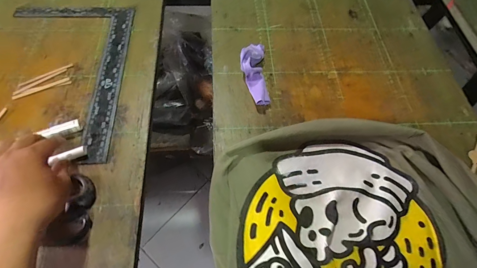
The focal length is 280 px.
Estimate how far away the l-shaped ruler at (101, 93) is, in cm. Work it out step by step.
Endpoints: (81, 7), (81, 163)
Physical size ≈ 24.4 cm
Apparent size = 163 − 7 = 156 px
Distance from the camera = focal length × physical size ÷ apparent size = 280 × 24.4 ÷ 156 = 43.8 cm
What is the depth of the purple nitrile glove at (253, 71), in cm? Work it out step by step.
Endpoints: (250, 44), (258, 105)
Physical size ≈ 9.6 cm
Apparent size = √((258 − 250)² + (105 − 44)²) = 62 px
Distance from the camera = focal length × physical size ÷ apparent size = 280 × 9.6 ÷ 62 = 43.4 cm
